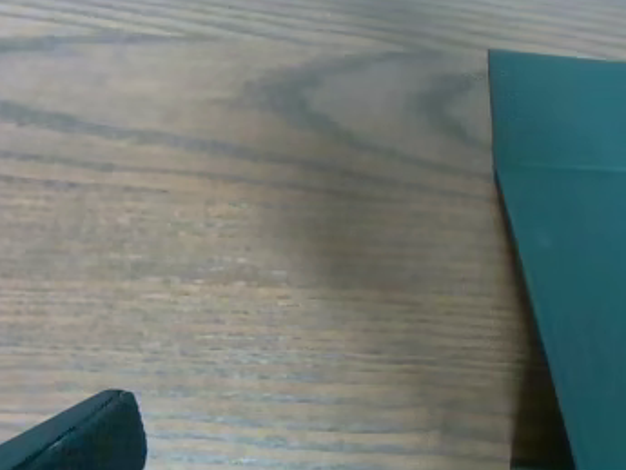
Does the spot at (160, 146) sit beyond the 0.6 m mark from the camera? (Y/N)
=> N
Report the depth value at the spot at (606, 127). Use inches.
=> 13.4
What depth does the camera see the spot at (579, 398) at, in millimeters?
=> 228
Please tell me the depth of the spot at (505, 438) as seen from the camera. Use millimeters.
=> 290
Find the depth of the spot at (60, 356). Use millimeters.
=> 304
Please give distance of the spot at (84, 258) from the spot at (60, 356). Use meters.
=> 0.048
